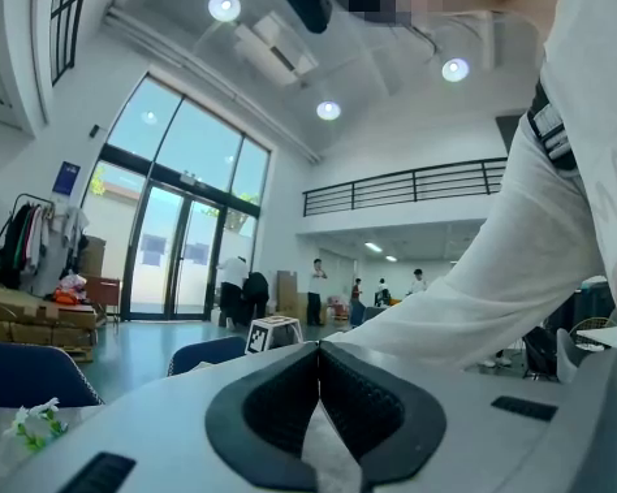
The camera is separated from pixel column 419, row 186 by 12.7 ft.
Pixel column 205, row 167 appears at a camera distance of 11.9 ft.
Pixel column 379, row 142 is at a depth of 15.0 ft.
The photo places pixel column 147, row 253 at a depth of 9.3 ft.
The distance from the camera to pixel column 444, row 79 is 11.4 ft.
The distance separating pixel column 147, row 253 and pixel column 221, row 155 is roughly 8.3 ft.
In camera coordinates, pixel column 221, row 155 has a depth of 12.9 ft.
